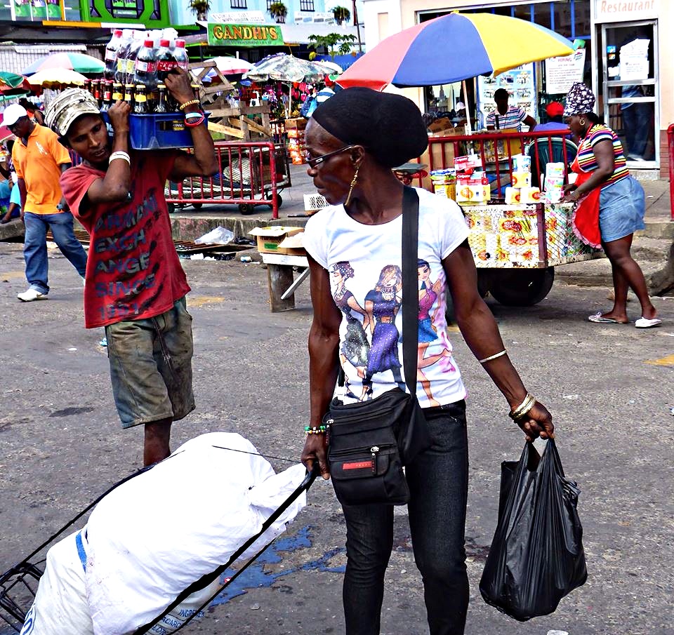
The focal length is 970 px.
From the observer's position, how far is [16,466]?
5.25m

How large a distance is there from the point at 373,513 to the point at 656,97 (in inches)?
496

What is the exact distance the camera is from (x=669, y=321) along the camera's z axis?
311 inches

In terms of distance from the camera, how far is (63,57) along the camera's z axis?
2327cm

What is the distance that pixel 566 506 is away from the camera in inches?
109

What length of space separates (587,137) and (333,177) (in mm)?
5340

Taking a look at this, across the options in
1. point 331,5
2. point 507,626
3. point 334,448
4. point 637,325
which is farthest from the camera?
point 331,5

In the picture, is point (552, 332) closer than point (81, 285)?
Yes

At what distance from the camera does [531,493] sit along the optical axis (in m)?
2.73

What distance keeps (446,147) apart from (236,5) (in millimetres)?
41237

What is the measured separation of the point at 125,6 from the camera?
128 feet

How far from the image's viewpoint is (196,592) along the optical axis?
9.22ft

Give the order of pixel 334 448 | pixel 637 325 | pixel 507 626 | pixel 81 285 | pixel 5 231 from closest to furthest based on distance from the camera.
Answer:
pixel 334 448 → pixel 507 626 → pixel 637 325 → pixel 81 285 → pixel 5 231

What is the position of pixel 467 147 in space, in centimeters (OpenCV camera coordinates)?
(116, -151, 861)

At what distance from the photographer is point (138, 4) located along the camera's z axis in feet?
132

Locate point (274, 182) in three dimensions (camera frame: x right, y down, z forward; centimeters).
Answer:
(-80, -174, 1249)

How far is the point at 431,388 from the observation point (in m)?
2.70

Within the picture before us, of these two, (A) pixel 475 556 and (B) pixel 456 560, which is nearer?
(B) pixel 456 560

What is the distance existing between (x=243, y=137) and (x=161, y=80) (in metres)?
14.0

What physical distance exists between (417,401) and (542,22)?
44.5 ft

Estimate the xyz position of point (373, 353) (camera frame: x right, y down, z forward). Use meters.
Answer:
(0.10, 0.10, 2.68)

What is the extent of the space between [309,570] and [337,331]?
1417 millimetres

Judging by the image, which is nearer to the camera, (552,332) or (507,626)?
(507,626)
